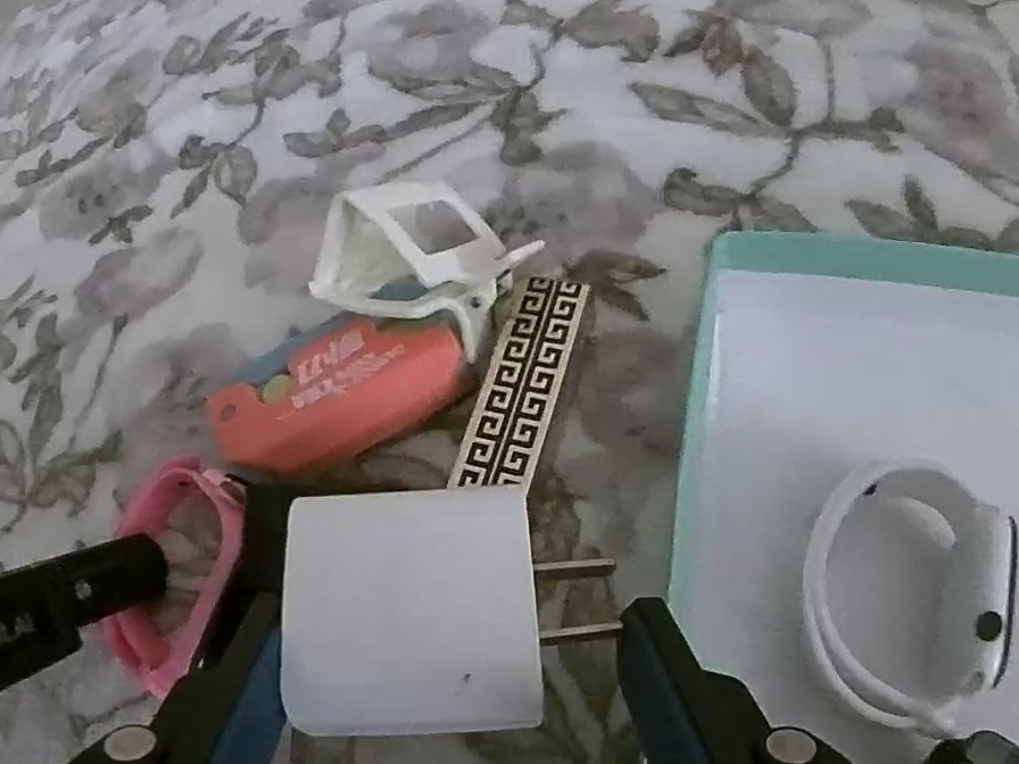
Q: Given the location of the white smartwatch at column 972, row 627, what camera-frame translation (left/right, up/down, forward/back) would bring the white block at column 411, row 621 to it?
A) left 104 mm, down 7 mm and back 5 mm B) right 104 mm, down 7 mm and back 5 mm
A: B
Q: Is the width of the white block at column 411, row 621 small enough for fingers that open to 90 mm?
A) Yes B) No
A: A
